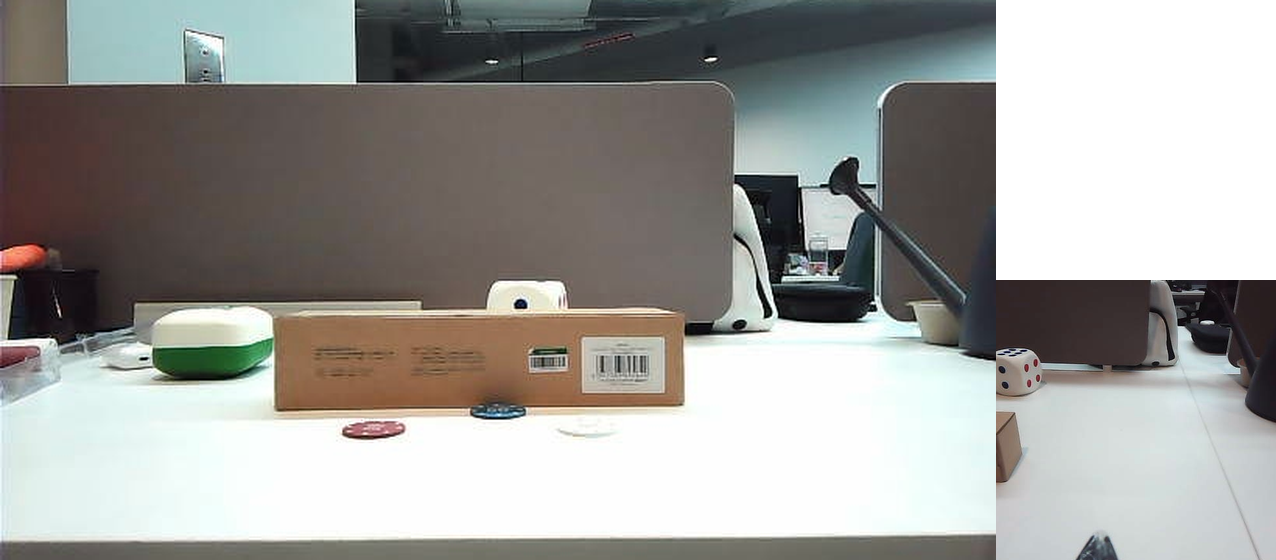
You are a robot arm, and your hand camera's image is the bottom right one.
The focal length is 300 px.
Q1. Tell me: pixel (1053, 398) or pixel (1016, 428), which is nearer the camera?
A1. Should be pixel (1016, 428).

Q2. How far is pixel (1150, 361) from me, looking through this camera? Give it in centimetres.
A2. I'd estimate 79.9 centimetres.

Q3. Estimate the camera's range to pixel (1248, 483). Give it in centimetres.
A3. It's about 37.8 centimetres away.

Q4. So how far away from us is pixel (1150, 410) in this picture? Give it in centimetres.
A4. Somewhere near 56.3 centimetres.

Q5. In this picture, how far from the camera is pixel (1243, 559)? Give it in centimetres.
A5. That's 27.6 centimetres.

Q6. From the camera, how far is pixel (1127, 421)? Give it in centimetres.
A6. 52.1 centimetres from the camera.

